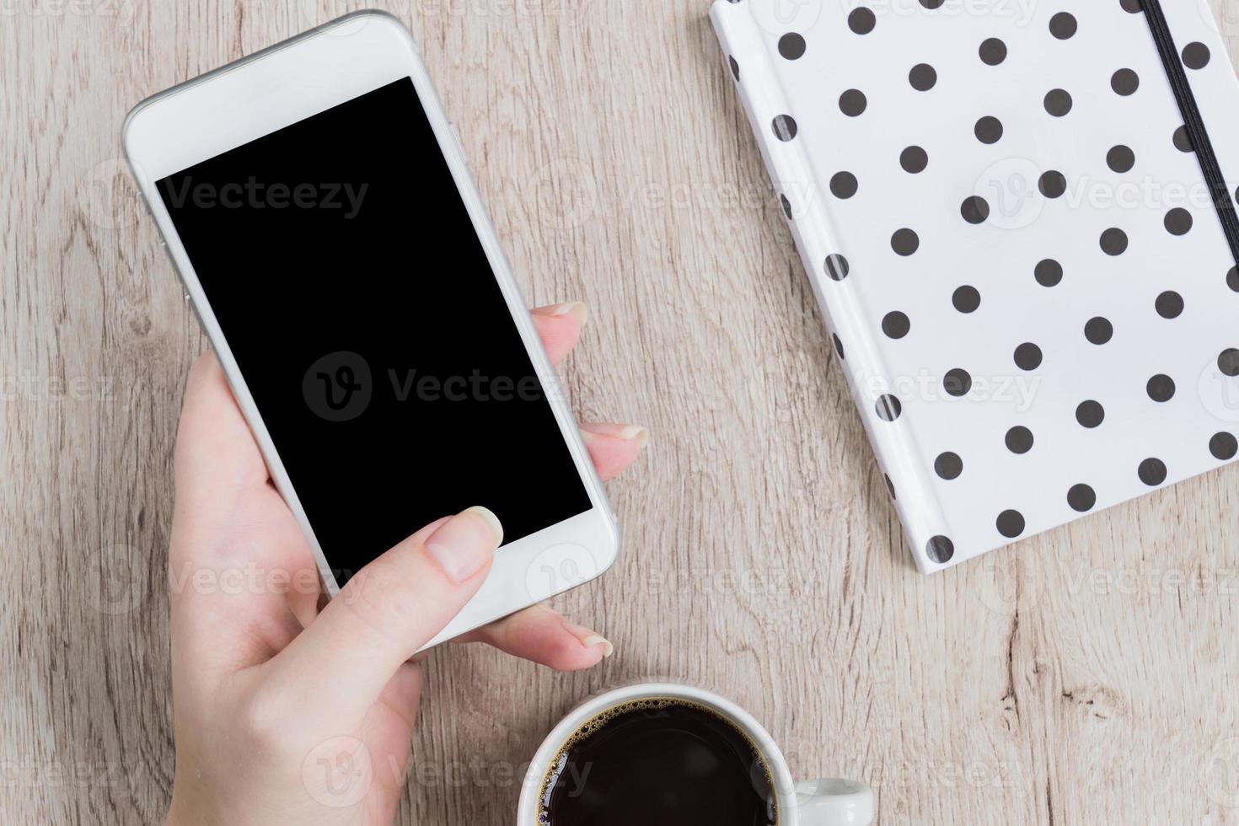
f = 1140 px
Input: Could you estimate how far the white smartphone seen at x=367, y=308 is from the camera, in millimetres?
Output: 257 mm
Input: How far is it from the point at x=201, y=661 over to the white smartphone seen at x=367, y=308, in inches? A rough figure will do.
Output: 3 in
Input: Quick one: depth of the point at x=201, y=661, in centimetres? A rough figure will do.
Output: 25 cm
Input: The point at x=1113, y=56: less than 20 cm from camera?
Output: No
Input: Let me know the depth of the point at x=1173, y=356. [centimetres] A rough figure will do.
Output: 28 cm
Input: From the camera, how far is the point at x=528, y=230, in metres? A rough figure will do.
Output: 0.30 m
